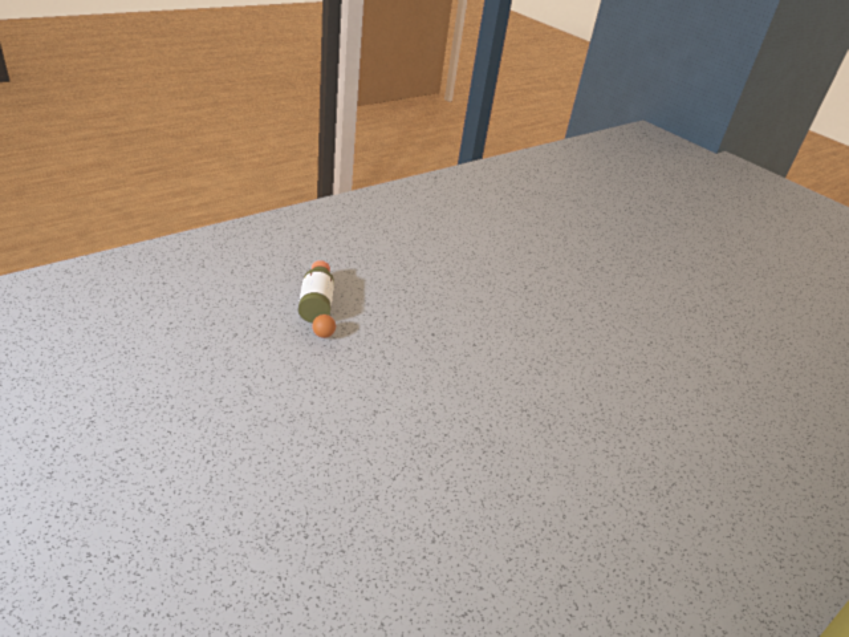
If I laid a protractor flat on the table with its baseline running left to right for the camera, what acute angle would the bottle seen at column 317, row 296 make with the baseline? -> 88°
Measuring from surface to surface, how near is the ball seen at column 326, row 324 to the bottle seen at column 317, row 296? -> 0.3 in
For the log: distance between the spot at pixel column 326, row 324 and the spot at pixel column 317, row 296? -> 1.9 in
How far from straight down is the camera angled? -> 53°
